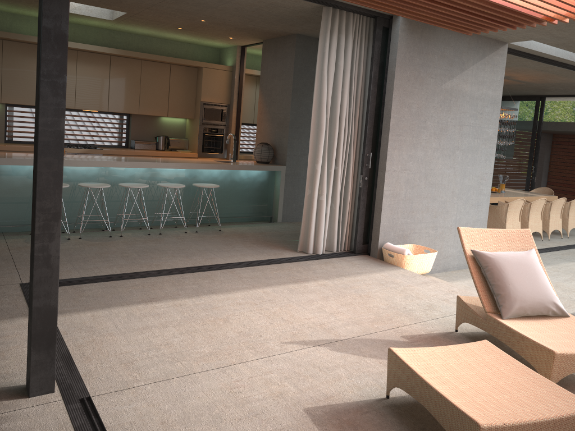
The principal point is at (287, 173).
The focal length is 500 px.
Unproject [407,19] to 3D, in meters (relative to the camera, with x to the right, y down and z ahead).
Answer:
(1.43, -1.84, 5.92)

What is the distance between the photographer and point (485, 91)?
693 cm

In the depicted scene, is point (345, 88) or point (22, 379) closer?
point (22, 379)

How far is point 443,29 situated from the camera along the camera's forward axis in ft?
20.6

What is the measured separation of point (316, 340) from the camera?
3.58m

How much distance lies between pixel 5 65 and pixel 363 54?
537 cm

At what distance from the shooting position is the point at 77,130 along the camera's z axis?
8668 millimetres

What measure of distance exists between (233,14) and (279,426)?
214 inches

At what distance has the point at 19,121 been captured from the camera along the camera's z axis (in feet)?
26.8

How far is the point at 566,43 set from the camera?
681cm

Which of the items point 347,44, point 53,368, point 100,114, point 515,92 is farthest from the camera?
point 515,92

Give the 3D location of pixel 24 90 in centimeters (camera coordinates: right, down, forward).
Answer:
(-406, -130, 767)

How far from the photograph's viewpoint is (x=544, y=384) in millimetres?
2591

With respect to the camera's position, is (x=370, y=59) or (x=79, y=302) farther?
(x=370, y=59)

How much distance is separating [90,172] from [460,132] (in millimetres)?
4914

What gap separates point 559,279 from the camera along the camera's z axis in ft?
23.0

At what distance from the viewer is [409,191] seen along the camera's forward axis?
6294 millimetres

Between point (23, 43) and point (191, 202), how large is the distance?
360 centimetres

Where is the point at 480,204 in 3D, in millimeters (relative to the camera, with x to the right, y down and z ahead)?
(2786, 443, 7168)

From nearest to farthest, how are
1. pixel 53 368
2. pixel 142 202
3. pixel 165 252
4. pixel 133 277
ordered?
pixel 53 368, pixel 133 277, pixel 165 252, pixel 142 202

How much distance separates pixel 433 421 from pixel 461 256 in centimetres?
471

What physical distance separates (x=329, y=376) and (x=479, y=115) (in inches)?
196
